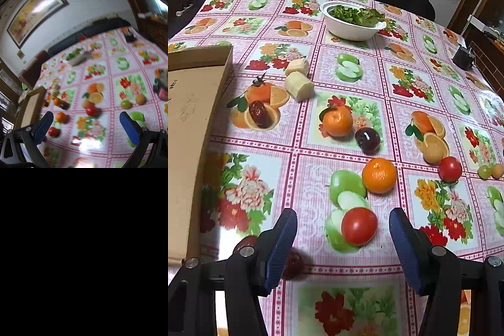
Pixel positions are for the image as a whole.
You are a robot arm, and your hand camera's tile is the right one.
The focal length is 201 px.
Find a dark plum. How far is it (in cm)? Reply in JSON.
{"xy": [368, 140], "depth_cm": 22.5}
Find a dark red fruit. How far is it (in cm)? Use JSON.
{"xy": [294, 267], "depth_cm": 14.4}
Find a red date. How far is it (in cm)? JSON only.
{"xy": [259, 114], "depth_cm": 20.8}
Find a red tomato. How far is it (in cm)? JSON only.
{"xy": [359, 226], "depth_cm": 16.2}
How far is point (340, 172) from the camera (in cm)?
21.6
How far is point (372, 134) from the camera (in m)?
0.226
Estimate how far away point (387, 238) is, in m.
0.187
